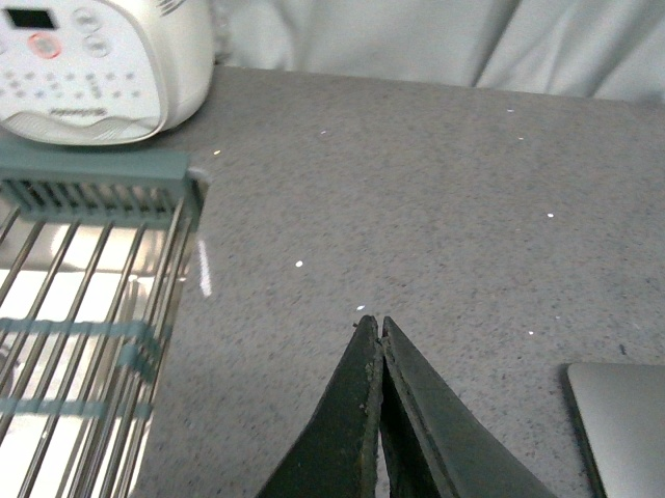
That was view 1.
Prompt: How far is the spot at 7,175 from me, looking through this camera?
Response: Roughly 15.4in.

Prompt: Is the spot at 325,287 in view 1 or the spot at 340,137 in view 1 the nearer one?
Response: The spot at 325,287 in view 1.

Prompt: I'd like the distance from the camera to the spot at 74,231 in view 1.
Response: Roughly 17.4in.

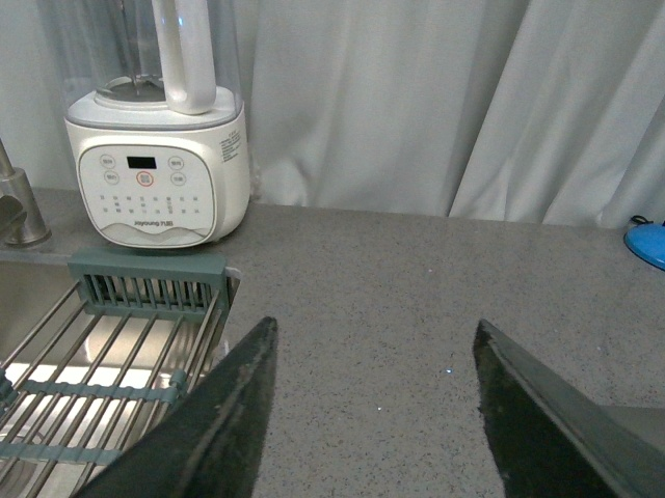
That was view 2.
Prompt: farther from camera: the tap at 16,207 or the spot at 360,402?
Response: The tap at 16,207.

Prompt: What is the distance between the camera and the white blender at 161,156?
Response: Roughly 17.8in.

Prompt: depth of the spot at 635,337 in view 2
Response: Roughly 18.5in.

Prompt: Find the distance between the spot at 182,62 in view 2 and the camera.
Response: Roughly 17.4in.

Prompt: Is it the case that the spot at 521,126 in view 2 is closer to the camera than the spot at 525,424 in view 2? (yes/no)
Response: No.

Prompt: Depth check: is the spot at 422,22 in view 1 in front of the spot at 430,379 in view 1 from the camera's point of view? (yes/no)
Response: No.

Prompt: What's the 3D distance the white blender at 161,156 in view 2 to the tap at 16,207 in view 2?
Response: Roughly 8.2in.

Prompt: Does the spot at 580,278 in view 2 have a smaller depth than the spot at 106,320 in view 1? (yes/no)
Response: No.

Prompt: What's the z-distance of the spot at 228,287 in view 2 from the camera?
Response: Roughly 21.5in.

